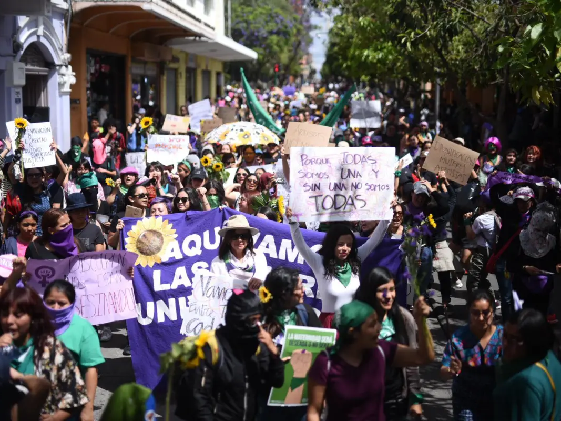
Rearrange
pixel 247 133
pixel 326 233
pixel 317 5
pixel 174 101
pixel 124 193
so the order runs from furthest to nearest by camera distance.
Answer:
pixel 174 101 > pixel 317 5 > pixel 247 133 > pixel 124 193 > pixel 326 233

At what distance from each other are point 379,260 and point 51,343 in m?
3.27

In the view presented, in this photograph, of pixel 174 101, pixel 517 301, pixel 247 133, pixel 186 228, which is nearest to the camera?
pixel 517 301

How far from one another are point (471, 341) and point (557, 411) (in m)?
0.72

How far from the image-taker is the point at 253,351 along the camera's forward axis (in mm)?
4144

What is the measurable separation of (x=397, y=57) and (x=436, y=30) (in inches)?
436

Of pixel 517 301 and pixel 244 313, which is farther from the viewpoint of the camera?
pixel 517 301

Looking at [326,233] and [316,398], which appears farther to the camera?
[326,233]

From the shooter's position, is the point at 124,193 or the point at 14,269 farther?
the point at 124,193

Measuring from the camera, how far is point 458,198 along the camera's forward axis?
388 inches

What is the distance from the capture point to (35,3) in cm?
1458

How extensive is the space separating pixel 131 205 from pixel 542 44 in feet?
13.5

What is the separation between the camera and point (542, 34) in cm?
587

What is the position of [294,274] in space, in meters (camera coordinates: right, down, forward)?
(0.08, 0.36, 4.77)

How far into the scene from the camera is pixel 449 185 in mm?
10600

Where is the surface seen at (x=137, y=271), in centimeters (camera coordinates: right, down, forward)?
(-116, 49, 680)

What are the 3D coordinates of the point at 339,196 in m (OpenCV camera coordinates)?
(0.48, -0.11, 6.86)

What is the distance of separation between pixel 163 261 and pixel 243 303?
2.92 m

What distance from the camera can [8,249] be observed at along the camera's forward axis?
641 centimetres

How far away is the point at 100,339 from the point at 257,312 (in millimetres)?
4373

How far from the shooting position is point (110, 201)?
389 inches

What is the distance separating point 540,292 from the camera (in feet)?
23.3

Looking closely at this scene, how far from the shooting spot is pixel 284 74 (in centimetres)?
7544
